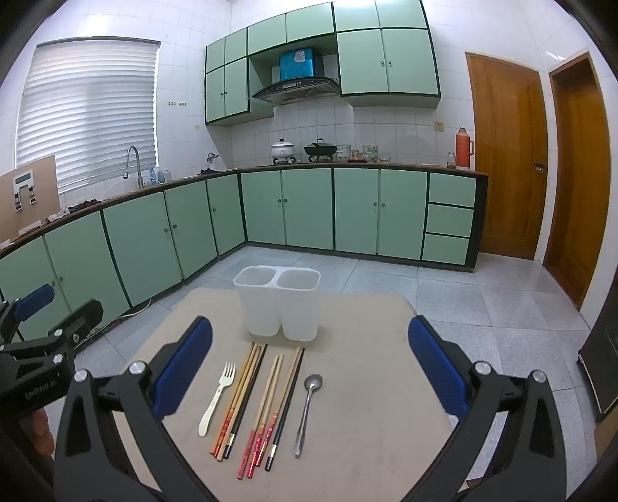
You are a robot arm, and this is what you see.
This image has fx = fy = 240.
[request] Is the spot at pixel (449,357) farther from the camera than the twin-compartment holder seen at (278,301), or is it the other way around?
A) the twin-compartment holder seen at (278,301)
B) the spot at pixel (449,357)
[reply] A) the twin-compartment holder seen at (278,301)
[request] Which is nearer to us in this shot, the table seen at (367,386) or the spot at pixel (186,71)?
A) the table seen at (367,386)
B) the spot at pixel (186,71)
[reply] A) the table seen at (367,386)
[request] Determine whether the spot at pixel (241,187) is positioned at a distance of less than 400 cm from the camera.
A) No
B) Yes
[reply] B) Yes
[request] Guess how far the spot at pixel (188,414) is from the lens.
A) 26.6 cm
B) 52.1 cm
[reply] A) 26.6 cm
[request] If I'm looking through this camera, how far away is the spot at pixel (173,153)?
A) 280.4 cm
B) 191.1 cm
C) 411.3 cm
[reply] B) 191.1 cm
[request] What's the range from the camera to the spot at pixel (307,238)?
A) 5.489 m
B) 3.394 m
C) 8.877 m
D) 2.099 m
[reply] D) 2.099 m
